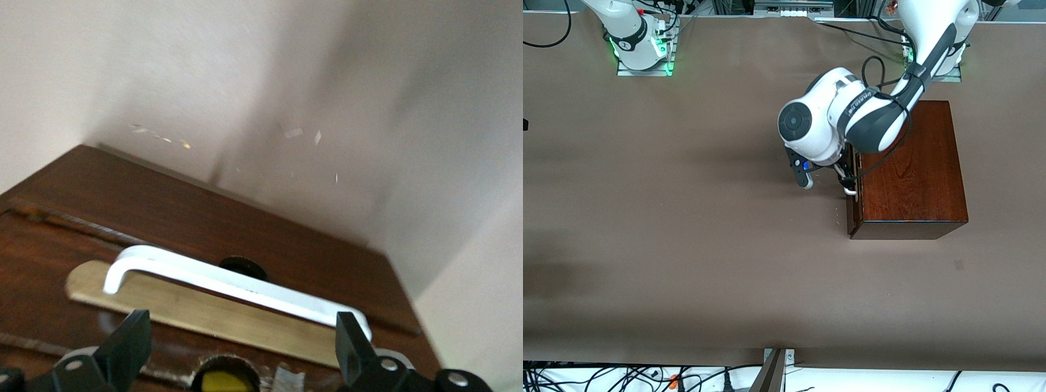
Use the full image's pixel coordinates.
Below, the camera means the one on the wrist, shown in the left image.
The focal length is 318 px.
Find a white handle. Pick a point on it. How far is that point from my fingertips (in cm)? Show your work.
Where the fingertips would meet: at (244, 319), depth ~ 16.4 cm
White handle: at (233, 282), depth ~ 17.6 cm
Ahead = object depth - fingertip depth = 17.6 - 16.4 = 1.2 cm
Right of the fingertips ~ -0.7 cm
Down from the fingertips ~ -1.6 cm
Total distance = sqrt(ahead**2 + right**2 + down**2) = sqrt(1.2**2 + (-0.7)**2 + (-1.6)**2) = 2.1 cm
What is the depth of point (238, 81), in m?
0.271
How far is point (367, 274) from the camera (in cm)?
29.4
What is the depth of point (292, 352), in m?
0.187
